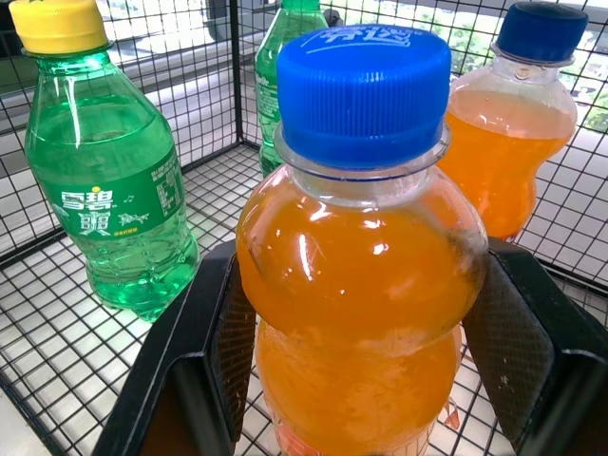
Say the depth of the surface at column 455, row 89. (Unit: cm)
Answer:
16.9
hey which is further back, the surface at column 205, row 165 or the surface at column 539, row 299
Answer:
surface at column 205, row 165
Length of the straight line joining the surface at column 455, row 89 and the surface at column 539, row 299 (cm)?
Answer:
13.2
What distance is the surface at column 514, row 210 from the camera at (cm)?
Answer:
17.8
